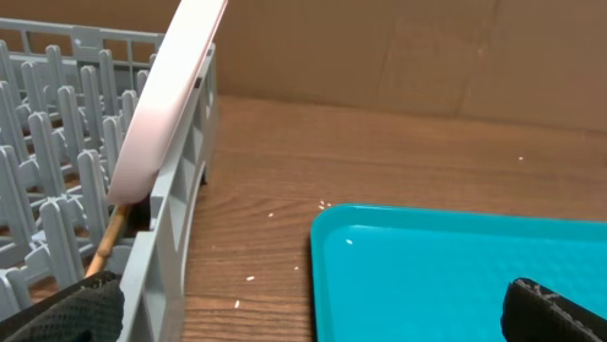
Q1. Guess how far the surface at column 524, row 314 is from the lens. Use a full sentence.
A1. The surface at column 524, row 314 appears at a camera distance of 8.7 centimeters.

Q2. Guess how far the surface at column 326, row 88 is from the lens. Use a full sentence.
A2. The surface at column 326, row 88 appears at a camera distance of 60.9 centimeters.

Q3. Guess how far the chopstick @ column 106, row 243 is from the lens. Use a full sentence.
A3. The chopstick @ column 106, row 243 appears at a camera distance of 27.3 centimeters.

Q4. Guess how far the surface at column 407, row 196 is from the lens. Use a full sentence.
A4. The surface at column 407, row 196 appears at a camera distance of 44.0 centimeters.

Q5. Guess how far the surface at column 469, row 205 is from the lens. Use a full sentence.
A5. The surface at column 469, row 205 appears at a camera distance of 43.8 centimeters.

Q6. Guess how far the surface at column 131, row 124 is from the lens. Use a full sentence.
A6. The surface at column 131, row 124 appears at a camera distance of 21.7 centimeters.

